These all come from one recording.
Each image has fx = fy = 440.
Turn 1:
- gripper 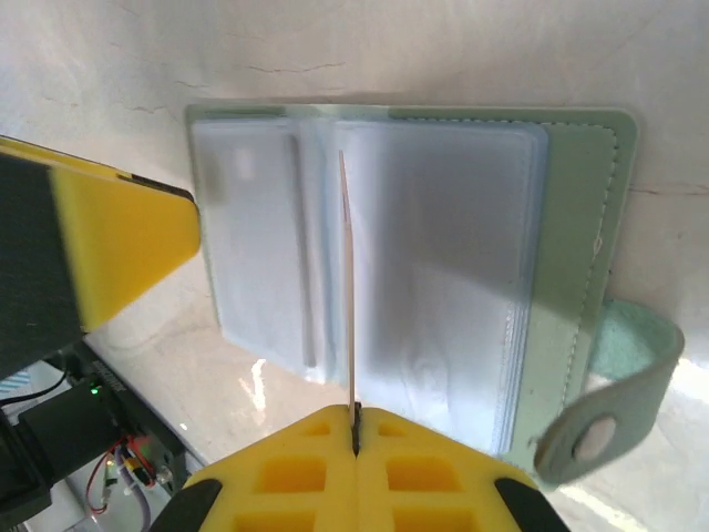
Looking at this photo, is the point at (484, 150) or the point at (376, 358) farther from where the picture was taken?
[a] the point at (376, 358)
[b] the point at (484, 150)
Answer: a
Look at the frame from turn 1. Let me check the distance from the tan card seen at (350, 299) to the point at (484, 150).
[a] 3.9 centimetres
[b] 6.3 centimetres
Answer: b
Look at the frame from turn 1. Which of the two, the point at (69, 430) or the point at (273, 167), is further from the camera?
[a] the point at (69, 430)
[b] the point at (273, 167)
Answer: a
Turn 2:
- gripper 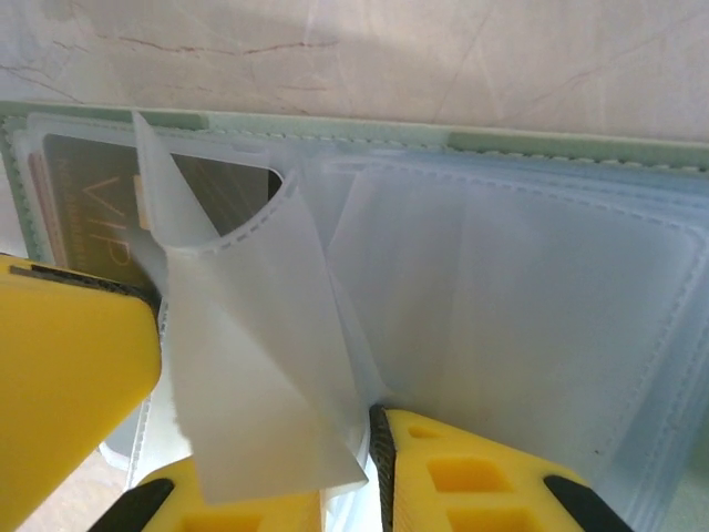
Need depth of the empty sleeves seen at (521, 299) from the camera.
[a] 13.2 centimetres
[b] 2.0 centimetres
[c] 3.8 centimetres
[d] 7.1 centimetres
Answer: d
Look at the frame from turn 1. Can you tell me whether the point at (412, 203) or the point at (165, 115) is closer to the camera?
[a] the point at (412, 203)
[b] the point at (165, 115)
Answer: a
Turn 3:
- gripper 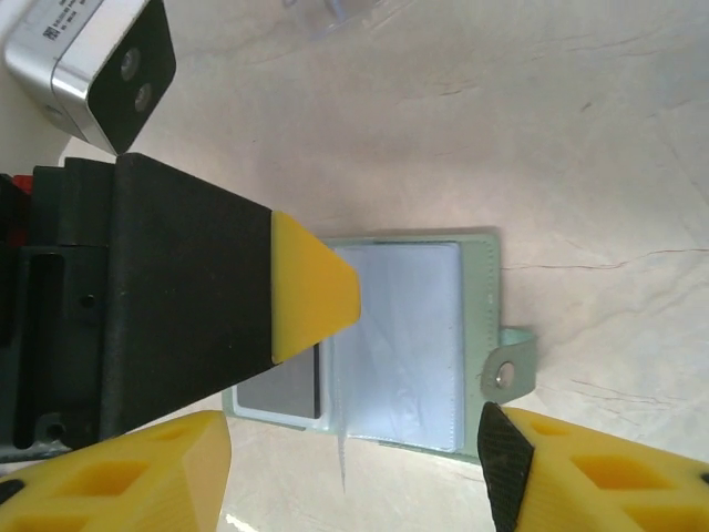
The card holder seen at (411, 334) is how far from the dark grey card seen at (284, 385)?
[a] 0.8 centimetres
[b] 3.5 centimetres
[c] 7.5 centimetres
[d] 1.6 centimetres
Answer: c
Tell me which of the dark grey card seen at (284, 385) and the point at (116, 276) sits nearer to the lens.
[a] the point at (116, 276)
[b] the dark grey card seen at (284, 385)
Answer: a
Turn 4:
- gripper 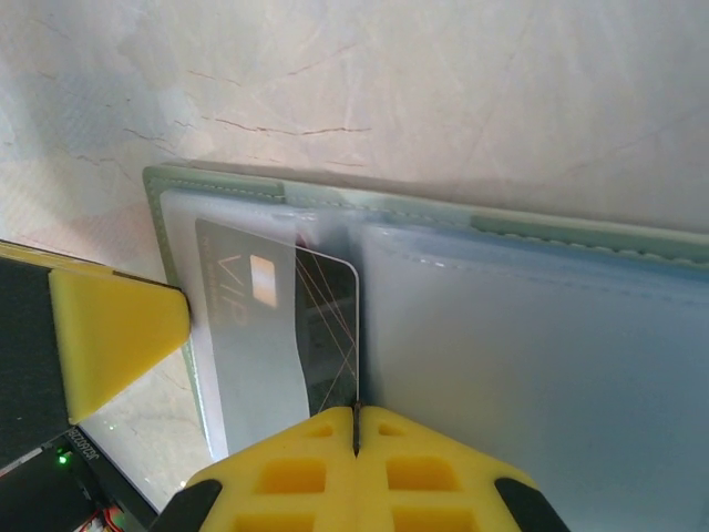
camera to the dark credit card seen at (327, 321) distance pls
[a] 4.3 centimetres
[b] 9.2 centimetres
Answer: b
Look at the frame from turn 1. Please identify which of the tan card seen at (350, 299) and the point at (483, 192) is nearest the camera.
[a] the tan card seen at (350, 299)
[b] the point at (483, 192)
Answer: b
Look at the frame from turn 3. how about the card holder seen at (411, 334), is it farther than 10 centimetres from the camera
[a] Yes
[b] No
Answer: a
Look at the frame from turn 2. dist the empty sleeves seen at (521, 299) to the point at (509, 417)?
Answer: 2.3 centimetres.
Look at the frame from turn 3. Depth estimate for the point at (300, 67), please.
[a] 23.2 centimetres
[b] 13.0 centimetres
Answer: a
